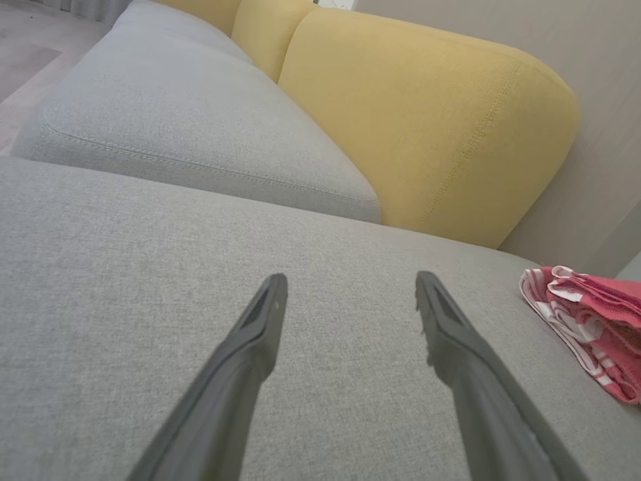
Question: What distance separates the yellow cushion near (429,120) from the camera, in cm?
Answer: 63cm

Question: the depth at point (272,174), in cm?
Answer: 52cm

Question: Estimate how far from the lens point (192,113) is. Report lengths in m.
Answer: 0.53m

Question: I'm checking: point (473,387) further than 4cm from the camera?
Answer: yes

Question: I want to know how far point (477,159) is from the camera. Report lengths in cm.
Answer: 57cm

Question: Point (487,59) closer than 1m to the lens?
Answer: yes

